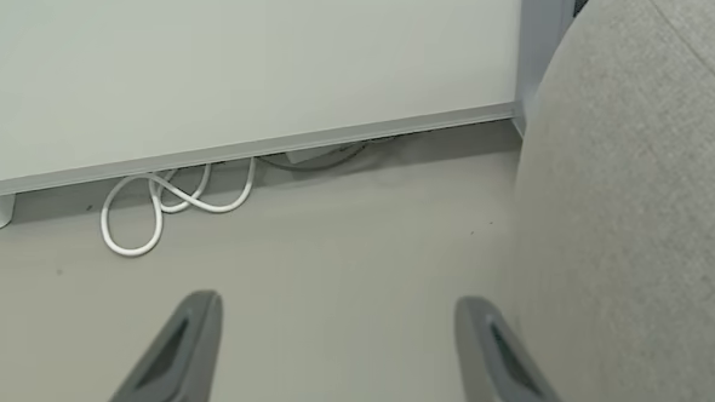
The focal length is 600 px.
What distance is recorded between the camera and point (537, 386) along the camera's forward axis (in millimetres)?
82

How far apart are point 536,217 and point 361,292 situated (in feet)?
0.95

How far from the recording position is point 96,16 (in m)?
0.59

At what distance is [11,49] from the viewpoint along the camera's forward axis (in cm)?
59.8

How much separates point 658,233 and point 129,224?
25.41 inches

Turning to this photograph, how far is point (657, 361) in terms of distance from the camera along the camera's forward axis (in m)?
0.20

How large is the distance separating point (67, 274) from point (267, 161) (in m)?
0.28

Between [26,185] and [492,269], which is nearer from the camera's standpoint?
[492,269]

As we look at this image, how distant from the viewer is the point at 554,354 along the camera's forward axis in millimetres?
308

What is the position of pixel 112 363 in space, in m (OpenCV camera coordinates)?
(-0.244, 0.160, 0.563)

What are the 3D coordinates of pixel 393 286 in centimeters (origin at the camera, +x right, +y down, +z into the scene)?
(3.6, 8.7, 60.0)

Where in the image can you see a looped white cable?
[166, 207]

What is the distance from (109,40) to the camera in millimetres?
602

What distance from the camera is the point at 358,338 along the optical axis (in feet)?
1.82

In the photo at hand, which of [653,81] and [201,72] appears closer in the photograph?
[653,81]

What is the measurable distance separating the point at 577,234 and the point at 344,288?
1.174ft

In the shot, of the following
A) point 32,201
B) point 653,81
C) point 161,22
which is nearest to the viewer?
point 653,81

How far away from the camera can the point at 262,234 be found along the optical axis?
0.69 metres
